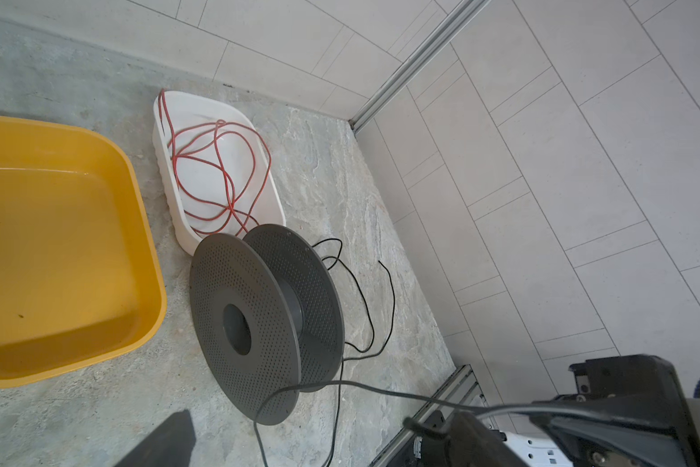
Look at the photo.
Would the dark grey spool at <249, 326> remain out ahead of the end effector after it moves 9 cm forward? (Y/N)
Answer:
Y
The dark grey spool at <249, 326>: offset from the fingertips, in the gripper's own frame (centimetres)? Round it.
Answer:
left 7 cm, down 11 cm and forward 18 cm
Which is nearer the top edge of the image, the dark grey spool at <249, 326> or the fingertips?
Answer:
the dark grey spool at <249, 326>
